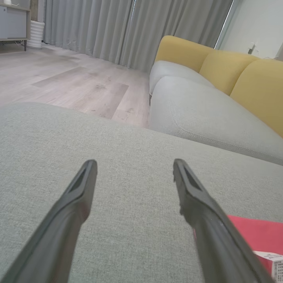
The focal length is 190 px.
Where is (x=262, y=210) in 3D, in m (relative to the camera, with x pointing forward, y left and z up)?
(0.296, -0.189, -0.108)

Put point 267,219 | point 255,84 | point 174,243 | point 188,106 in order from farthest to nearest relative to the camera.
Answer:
1. point 255,84
2. point 188,106
3. point 267,219
4. point 174,243

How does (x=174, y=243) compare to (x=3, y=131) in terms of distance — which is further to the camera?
(x=3, y=131)

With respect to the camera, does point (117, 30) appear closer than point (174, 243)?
No

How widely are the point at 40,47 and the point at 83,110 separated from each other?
2.33m

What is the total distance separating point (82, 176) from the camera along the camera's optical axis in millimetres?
90

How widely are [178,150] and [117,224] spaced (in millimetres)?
231

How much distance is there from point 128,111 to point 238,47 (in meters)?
1.82

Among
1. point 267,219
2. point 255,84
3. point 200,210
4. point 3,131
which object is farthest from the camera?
point 255,84

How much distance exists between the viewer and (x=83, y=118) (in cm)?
44.3

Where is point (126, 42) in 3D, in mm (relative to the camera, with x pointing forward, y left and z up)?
(3459, 265, 1762)

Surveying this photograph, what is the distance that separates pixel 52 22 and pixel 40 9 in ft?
1.20

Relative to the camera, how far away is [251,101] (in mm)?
1299

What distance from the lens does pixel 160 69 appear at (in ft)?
6.53

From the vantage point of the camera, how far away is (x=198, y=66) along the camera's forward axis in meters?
2.70

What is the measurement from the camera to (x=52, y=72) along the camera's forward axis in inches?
78.84

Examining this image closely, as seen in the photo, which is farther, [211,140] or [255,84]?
[255,84]

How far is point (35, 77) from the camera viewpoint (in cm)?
172.7

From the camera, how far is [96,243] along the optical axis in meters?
0.19

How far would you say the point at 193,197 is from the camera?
0.08m

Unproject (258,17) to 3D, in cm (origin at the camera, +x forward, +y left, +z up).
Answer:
(217.9, -129.9, 138.6)

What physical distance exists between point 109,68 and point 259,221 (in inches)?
123.06

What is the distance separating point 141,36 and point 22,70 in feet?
7.41
